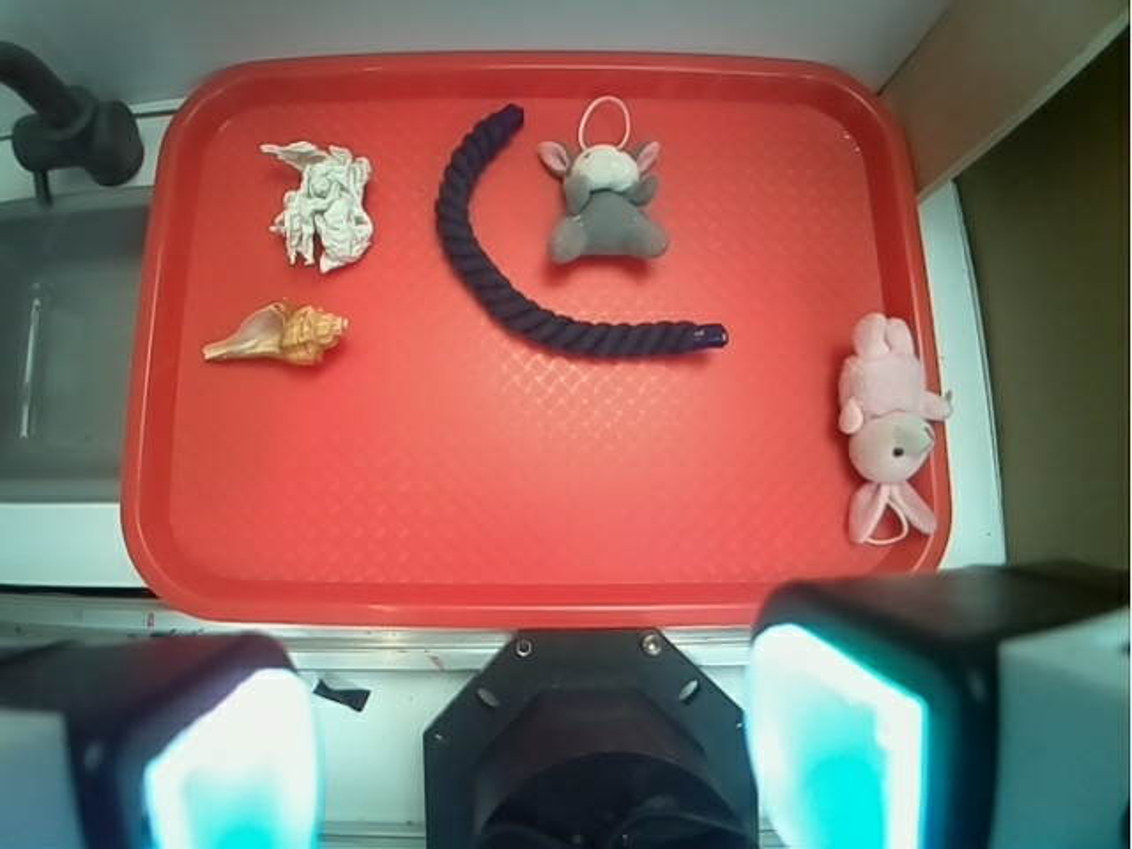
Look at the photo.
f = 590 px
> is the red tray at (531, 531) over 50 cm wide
no
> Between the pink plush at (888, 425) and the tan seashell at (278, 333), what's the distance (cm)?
31.1 cm
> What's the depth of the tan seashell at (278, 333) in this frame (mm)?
286 mm
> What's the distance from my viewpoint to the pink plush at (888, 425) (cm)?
29.0 cm
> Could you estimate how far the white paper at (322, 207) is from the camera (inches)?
11.6 in
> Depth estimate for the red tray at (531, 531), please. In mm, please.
298 mm
